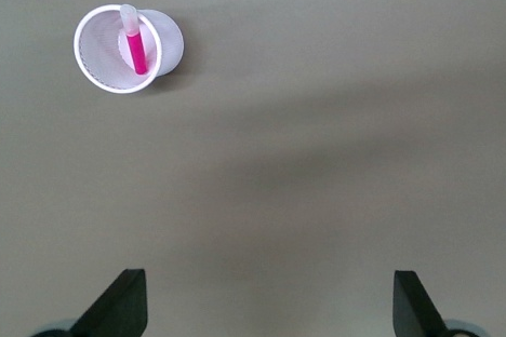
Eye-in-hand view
Lateral offset direction of the pink marker located at <128, 12> relative to the TCP: left or right? From what I can see, left.
How far does the arm still need to advance before the fingertips are even with the pink marker located at <128, 12>? No need to be exact. Approximately 25 centimeters.
Am I supposed to move up or down in my camera frame to point at the pink marker located at <128, 12>? In the picture, up.
